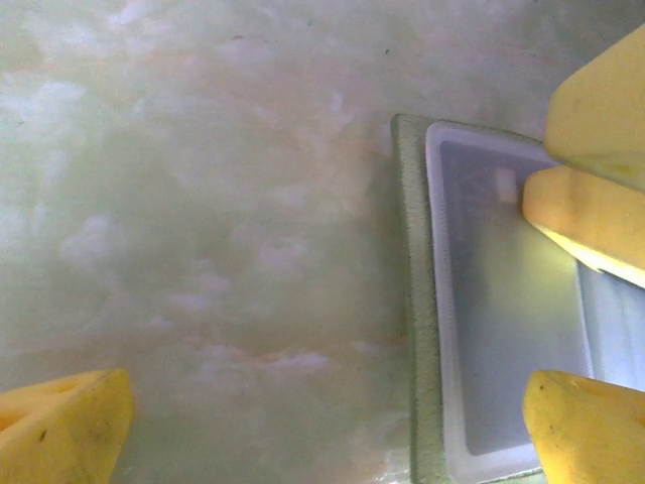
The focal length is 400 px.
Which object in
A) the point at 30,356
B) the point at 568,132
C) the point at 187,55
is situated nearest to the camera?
the point at 568,132

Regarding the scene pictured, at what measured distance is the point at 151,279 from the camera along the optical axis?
10.4cm

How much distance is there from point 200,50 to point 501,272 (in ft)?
0.37

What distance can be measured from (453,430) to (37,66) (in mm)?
147

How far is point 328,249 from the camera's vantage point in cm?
12.0

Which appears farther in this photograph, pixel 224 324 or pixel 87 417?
pixel 224 324

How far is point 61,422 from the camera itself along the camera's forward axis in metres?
0.07

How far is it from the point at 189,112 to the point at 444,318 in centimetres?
9.3

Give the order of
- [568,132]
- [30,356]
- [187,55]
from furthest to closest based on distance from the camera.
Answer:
[187,55], [30,356], [568,132]

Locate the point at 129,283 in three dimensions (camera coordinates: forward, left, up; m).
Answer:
(0.103, 0.050, -0.011)

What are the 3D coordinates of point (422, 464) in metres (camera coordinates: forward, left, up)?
(0.101, -0.026, -0.057)

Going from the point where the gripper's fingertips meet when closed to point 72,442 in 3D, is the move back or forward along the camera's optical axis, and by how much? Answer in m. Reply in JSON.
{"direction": "back", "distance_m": 0.020}

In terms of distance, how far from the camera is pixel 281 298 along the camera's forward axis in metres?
0.11

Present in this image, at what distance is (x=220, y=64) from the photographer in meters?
0.12

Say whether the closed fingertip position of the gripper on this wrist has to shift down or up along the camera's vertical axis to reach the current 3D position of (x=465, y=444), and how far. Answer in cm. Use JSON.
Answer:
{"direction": "down", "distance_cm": 2.4}

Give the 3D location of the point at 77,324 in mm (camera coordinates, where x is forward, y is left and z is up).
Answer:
(98, 61, -21)

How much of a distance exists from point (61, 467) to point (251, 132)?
0.301 feet

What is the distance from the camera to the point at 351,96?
0.430ft

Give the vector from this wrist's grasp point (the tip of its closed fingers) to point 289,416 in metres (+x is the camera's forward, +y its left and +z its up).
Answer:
(0.013, 0.010, -0.018)

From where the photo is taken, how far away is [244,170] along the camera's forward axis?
11.6 cm

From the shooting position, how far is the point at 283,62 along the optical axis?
0.13 meters

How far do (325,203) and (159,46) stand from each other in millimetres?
67

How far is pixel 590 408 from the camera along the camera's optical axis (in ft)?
0.24

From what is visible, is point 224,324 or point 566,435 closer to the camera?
point 566,435

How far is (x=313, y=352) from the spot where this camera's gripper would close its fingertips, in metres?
0.02

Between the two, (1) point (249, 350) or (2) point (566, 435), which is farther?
(1) point (249, 350)

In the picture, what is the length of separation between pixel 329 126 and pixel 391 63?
0.117 ft
